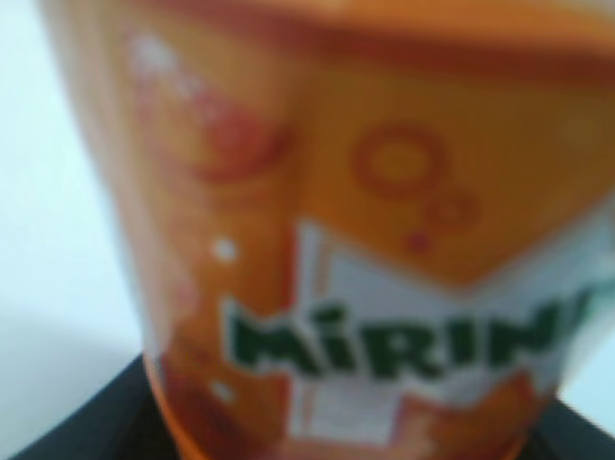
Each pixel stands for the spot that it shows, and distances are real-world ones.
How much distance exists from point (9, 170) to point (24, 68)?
0.08 meters

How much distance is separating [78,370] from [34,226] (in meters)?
0.07

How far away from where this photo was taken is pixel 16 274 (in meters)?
0.20

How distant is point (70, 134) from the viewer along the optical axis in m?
0.25

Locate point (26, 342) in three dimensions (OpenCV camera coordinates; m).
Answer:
(-0.090, 0.036, 0.181)

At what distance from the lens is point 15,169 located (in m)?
0.23

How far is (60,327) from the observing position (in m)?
0.18

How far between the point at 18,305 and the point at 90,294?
2.3 centimetres

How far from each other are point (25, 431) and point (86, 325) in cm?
3.6

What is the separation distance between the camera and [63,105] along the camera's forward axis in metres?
0.26

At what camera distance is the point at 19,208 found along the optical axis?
0.709 feet

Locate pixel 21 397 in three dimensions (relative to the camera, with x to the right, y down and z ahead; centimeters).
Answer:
(-8.5, 5.0, 16.9)

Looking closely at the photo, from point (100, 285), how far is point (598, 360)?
0.17 metres

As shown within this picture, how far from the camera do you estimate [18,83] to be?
26.6 cm

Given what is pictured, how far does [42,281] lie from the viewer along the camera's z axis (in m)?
0.20

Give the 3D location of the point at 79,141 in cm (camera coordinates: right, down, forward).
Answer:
(-10.1, -3.9, 24.4)

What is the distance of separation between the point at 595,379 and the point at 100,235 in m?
0.18

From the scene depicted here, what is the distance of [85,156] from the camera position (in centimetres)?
24.2
